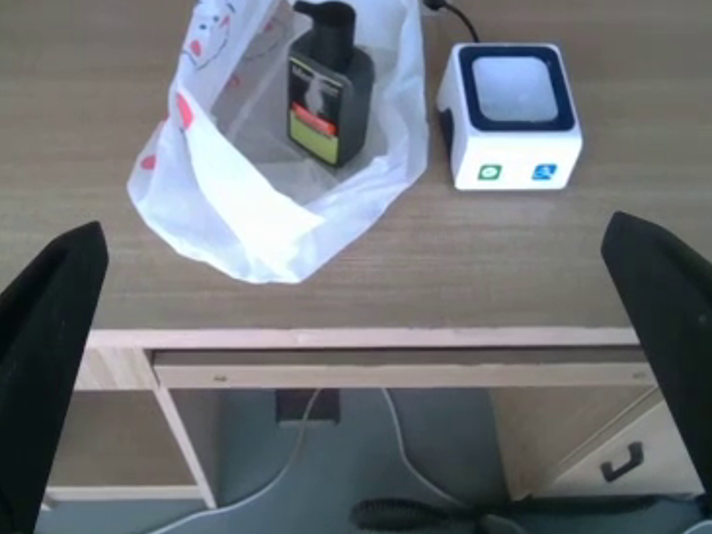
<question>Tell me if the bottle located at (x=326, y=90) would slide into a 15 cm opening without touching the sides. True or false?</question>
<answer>true</answer>
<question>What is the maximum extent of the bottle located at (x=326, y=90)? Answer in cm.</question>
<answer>12.8 cm</answer>
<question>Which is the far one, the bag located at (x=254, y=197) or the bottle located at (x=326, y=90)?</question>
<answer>the bottle</answer>
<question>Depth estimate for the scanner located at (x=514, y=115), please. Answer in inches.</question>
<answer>18.8 in</answer>
